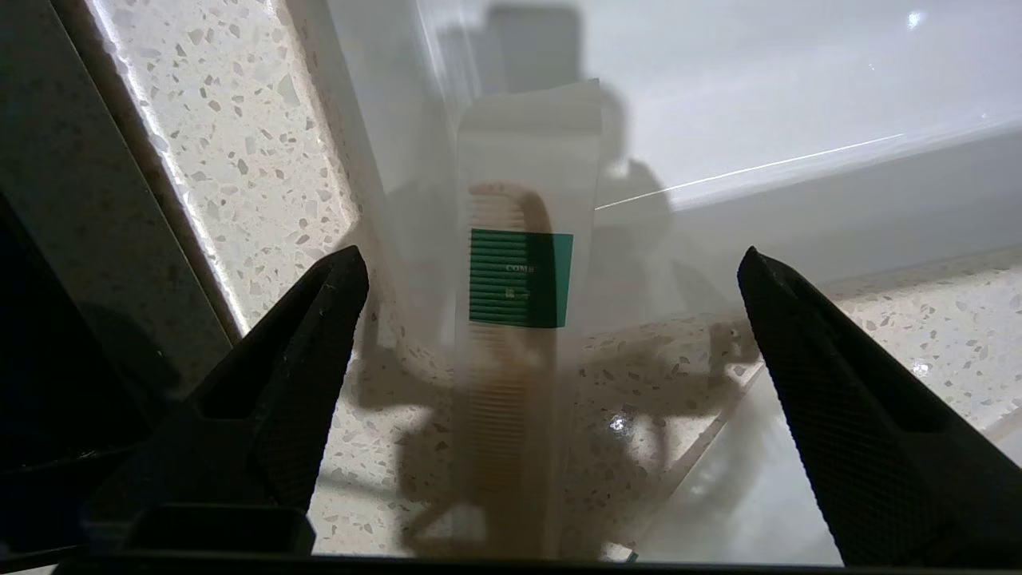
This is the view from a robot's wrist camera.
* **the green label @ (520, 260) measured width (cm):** 2.8
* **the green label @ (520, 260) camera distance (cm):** 14.7
